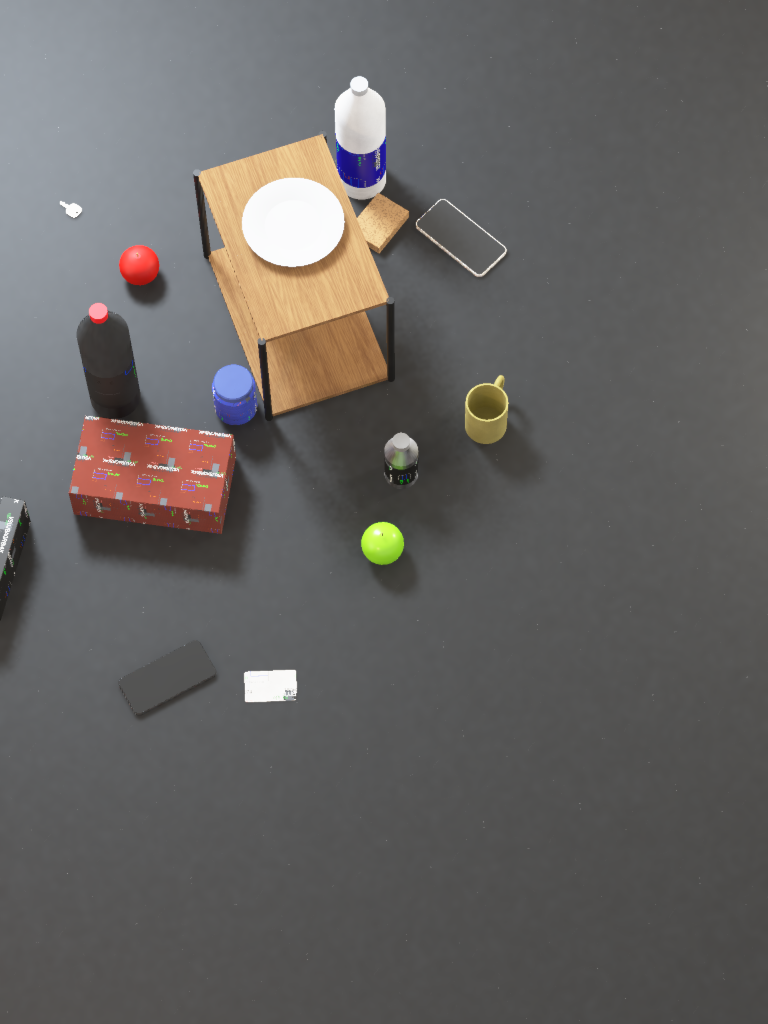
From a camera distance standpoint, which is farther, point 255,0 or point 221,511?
point 255,0

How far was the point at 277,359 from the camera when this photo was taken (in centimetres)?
507.1

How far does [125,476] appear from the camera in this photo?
16.052 ft

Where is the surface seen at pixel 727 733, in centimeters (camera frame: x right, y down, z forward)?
(56.9, 36.7, 478.6)

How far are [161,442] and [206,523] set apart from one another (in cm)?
15.8

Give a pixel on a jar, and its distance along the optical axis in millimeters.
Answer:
(234,395), 4942 millimeters

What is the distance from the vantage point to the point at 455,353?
508.4 cm

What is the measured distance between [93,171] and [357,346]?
60.4cm

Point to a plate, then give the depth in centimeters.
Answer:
[293, 222], 486.5 centimeters

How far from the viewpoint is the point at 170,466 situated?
4.900m

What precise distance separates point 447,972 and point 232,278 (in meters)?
1.316

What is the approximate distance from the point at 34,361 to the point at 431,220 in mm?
753

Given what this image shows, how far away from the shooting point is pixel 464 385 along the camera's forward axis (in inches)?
199.14

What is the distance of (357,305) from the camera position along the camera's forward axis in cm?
480.3

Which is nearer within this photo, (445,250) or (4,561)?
(4,561)

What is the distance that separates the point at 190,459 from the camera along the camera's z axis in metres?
4.905

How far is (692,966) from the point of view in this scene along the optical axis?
462.2 cm

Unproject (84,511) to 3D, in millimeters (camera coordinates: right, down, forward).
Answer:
(-512, -1, 4941)
